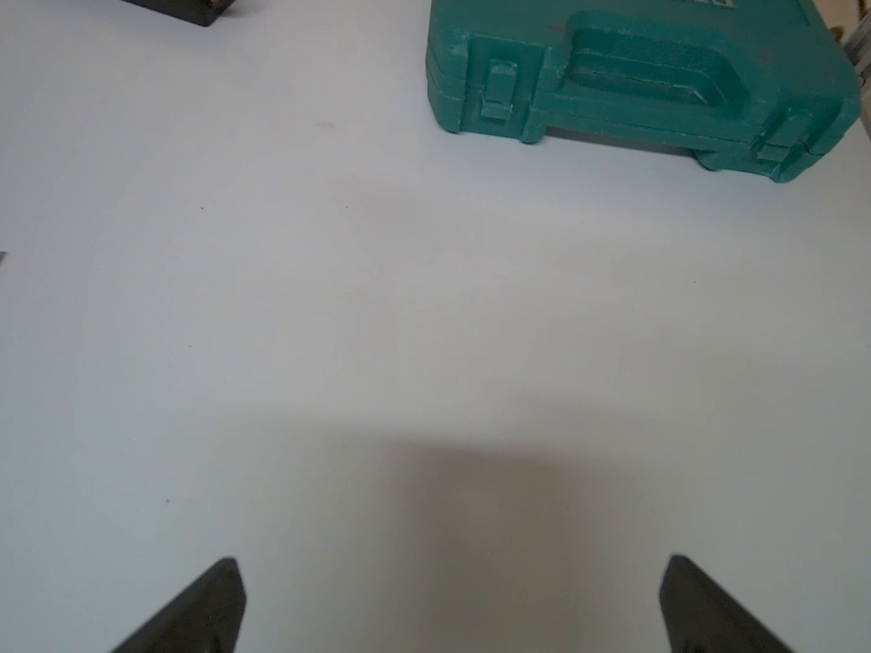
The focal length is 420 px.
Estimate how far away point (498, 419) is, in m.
0.185
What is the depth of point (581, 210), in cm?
24.4
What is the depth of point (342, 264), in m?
0.209
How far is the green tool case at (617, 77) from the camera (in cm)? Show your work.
Real size ≈ 23.9 cm
Opposite edges: (427, 77), (856, 77)
Size in the image = 856 − 427 = 429 px
Depth = focal length × real size / size in the image = 420 × 23.9 / 429 = 23.4 cm
